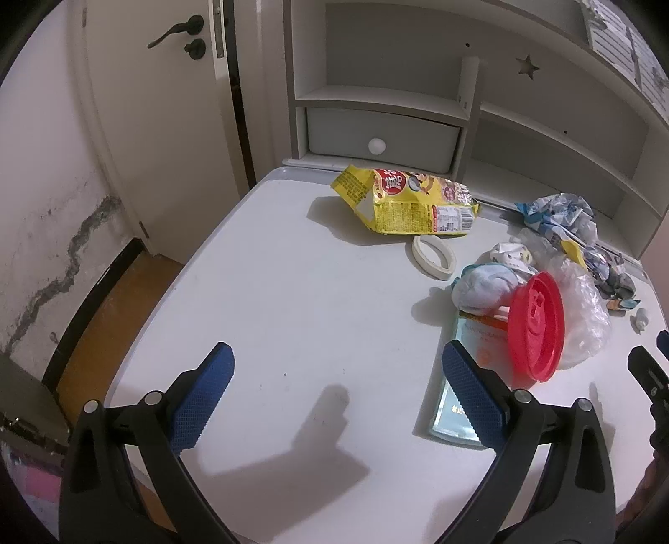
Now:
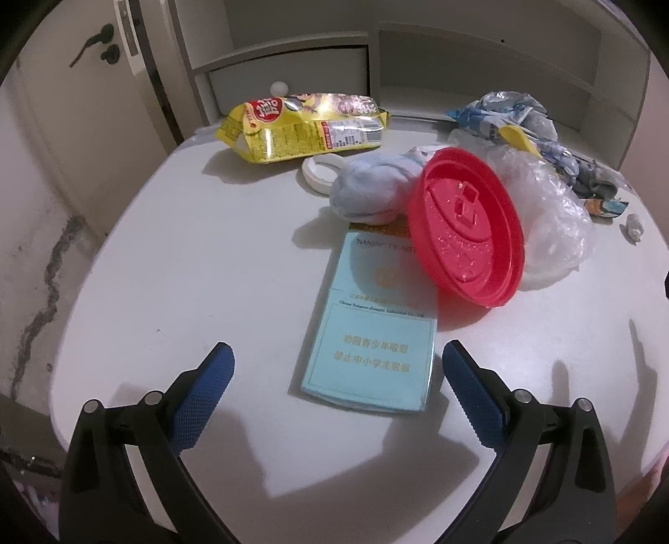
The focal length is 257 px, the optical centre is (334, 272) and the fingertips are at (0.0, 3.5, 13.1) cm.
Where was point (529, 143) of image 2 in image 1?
[579, 254]
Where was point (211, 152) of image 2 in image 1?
[313, 196]
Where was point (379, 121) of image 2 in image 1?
[472, 212]
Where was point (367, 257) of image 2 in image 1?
[472, 340]
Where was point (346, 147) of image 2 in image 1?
[446, 231]
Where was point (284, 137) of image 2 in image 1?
[402, 212]
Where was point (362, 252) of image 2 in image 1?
[468, 336]
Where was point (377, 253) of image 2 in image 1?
[477, 337]
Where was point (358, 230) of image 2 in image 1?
[465, 317]
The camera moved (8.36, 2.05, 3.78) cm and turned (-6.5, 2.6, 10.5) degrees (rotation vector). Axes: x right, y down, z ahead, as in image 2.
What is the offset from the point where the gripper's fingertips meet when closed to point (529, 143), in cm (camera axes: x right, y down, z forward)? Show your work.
Match in image 1: (579, 254)
Lens distortion: too large to triangulate
Depth by eye ~ 14.5 cm
Right of the camera ~ 16.1 cm
Down from the camera ~ -10.6 cm
From the fingertips = (right, down, depth) - fingertips = (16.1, -10.6, 14.5) - (0.0, 3.5, 13.1) = (16.1, -14.1, 1.4) cm
Between the fingers? no
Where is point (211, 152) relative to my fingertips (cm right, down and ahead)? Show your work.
Match in image 1: (313, 196)
Lens distortion: too large to triangulate
Depth by eye ~ 25.8 cm
Right of the camera ~ -14.7 cm
Down from the camera ~ -14.4 cm
From the fingertips = (right, down, depth) - fingertips = (-14.7, -14.4, 25.8) - (0.0, 3.5, 13.1) = (-14.7, -17.9, 12.7) cm
Between the fingers? no
